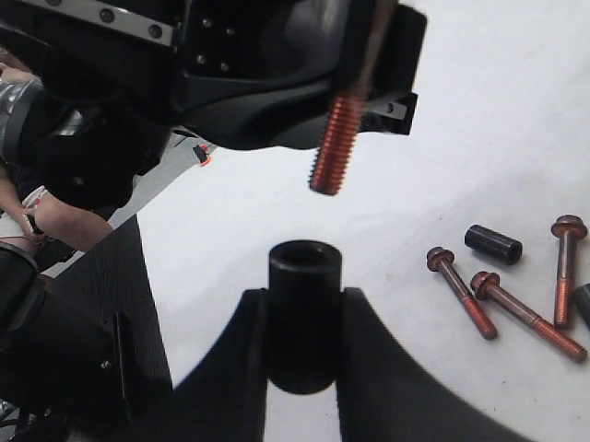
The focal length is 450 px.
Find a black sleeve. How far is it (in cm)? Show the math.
Pixel: (304, 308)
Edge pixels: (298, 394), (303, 241)
Size in the image = sqrt((303 - 298)^2 + (394 - 241)^2) = 153 px
Real size: about 3.7 cm
Distance from the camera = focal length * real size / size in the image = 450 * 3.7 / 153 = 10.9 cm
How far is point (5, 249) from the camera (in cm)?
42.6
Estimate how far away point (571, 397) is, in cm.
23.8
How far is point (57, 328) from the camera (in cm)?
43.0
